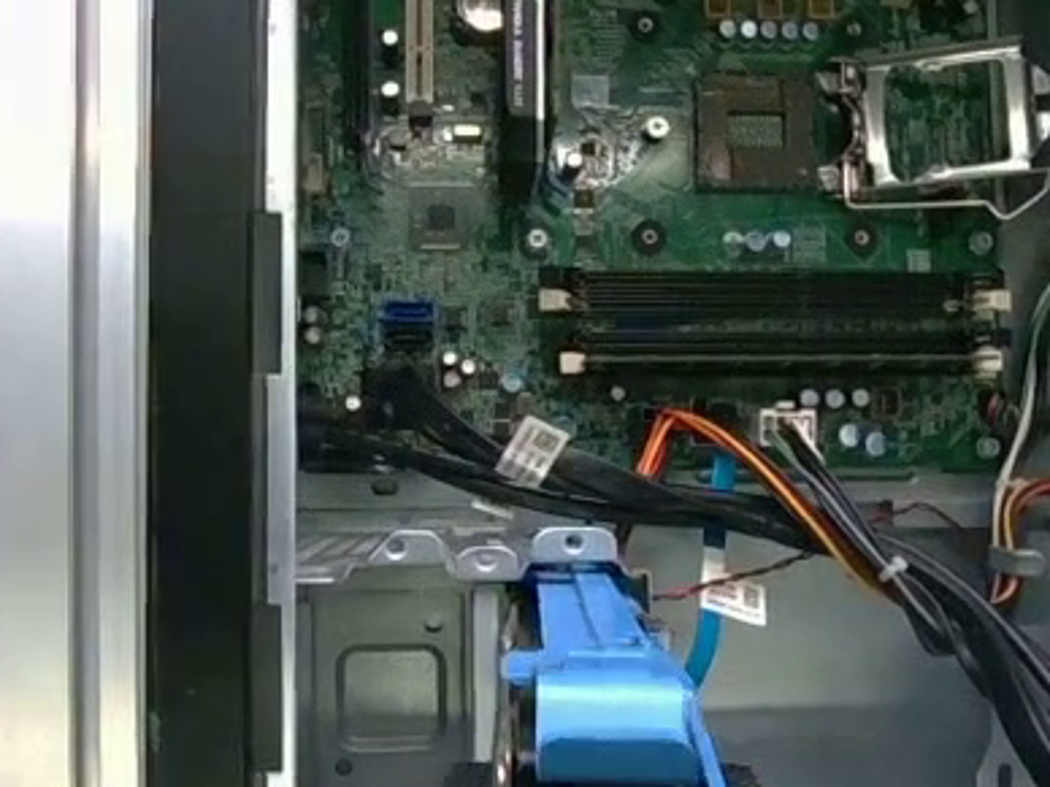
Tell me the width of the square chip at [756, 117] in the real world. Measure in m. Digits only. 0.041
